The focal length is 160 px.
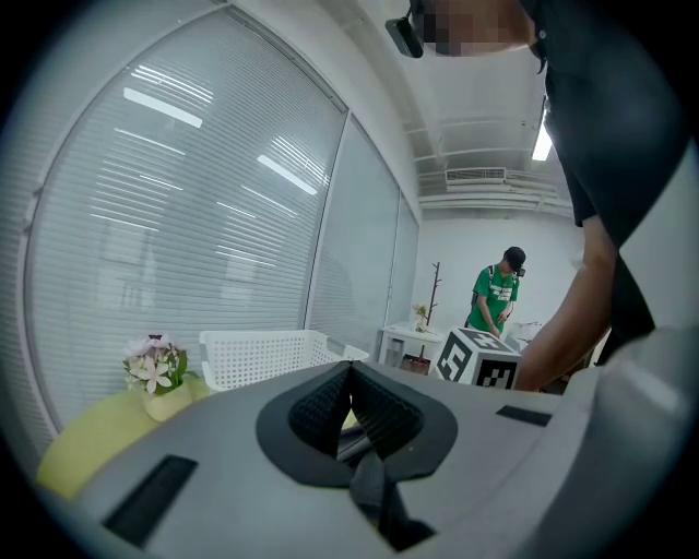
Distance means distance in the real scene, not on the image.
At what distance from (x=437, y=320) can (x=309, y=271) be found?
90.96 inches

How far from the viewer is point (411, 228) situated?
2.19 m

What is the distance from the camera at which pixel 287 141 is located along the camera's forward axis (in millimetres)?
602

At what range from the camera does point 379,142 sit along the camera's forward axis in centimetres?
125.4

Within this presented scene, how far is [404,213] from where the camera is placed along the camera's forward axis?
1922 millimetres

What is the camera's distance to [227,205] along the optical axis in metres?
0.47

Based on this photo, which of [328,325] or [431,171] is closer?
[328,325]

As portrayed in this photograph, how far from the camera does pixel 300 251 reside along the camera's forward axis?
2.488ft

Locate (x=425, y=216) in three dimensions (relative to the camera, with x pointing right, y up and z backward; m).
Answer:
(1.363, 1.143, -2.671)

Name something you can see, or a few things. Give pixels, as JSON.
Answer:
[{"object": "flower pot", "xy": [156, 375]}, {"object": "green shirt", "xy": [497, 298]}]

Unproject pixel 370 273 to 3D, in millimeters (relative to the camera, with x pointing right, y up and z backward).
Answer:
(177, 58, -1314)

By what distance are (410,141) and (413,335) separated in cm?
271.5

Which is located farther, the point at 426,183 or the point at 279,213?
the point at 426,183

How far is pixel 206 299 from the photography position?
45.1 centimetres

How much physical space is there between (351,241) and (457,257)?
2.16m

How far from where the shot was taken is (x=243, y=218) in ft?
1.72

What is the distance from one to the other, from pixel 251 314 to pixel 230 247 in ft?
0.89

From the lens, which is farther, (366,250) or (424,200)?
(424,200)
